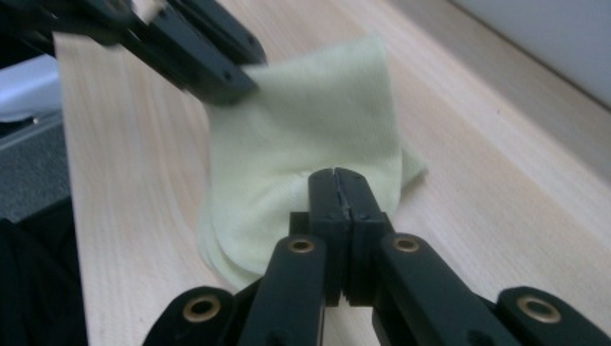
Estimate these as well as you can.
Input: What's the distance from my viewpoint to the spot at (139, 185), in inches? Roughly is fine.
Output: 6 in
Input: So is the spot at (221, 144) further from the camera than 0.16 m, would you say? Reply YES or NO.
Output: NO
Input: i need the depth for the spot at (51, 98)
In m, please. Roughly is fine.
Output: 1.23 m
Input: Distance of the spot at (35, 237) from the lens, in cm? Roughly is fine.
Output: 27 cm
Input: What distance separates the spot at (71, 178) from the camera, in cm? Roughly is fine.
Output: 17 cm
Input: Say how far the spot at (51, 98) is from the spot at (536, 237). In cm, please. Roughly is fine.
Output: 158 cm
